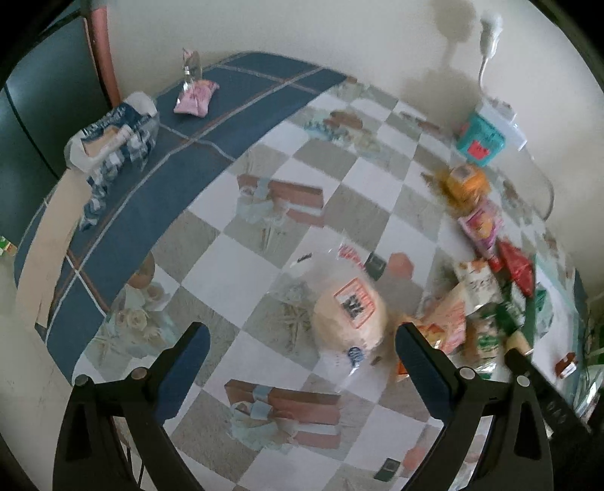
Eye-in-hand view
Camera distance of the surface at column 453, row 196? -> 27.5 centimetres
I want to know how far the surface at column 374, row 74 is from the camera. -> 35.9 centimetres
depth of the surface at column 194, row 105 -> 24.9 centimetres
